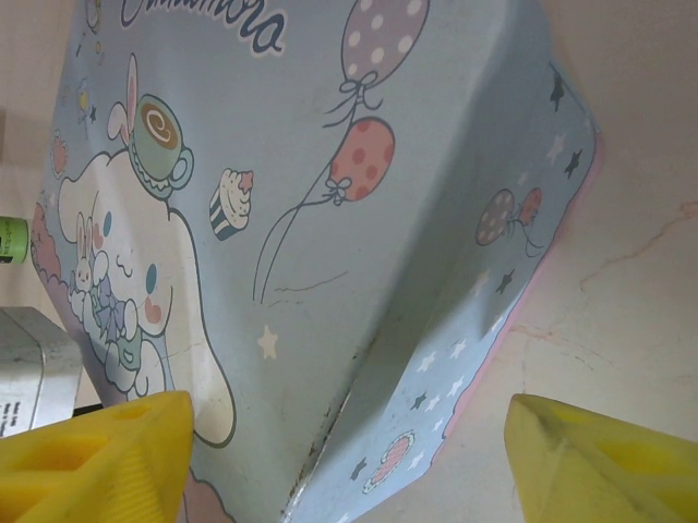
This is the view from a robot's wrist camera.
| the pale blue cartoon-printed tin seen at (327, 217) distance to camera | 3 inches |
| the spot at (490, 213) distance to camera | 3 inches |
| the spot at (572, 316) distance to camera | 4 inches |
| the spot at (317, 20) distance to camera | 3 inches |
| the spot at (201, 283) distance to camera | 4 inches |
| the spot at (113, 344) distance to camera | 5 inches |
